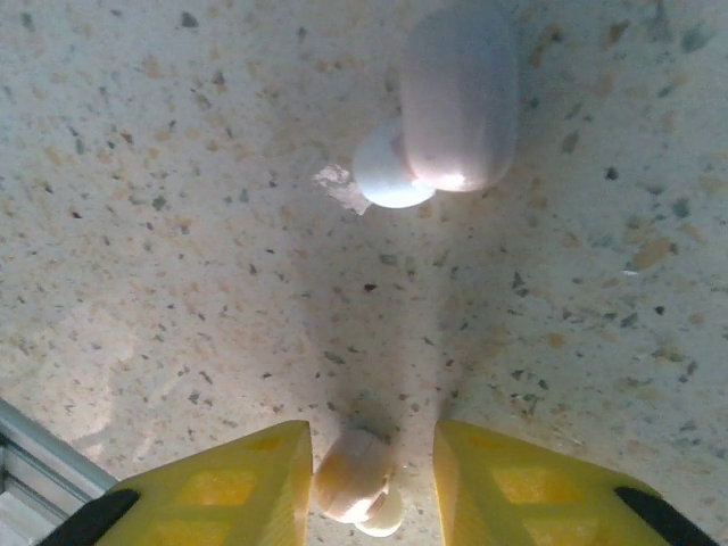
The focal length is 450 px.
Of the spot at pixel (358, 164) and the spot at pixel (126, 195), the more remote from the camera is the spot at pixel (126, 195).
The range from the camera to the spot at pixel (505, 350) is 7.8 cm.
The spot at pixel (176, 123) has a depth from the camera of 8.0 cm.
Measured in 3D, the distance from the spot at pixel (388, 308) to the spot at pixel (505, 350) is 2.2 cm.
